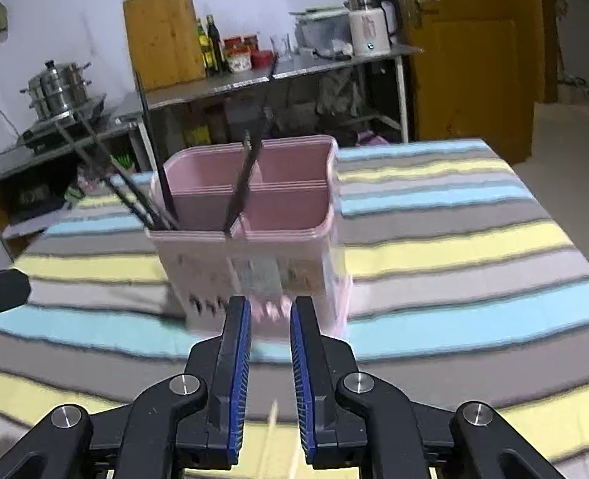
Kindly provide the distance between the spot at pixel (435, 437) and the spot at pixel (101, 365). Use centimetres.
approximately 33.0 cm
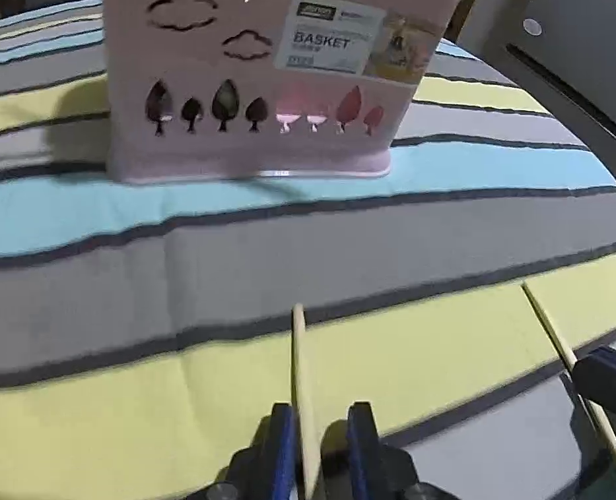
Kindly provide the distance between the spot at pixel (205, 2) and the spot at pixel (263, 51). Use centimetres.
approximately 3.2 cm
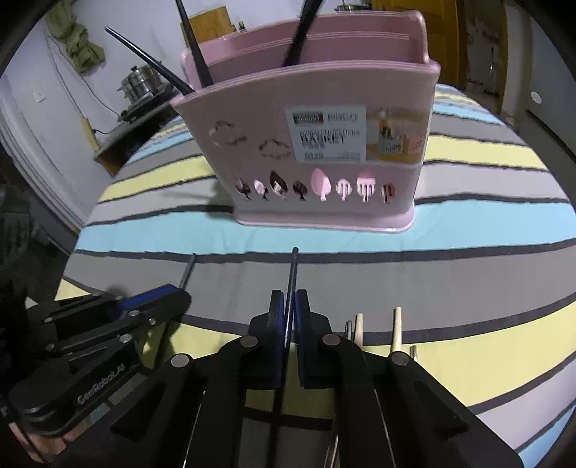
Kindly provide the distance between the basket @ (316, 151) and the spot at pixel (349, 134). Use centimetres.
approximately 2.1 cm
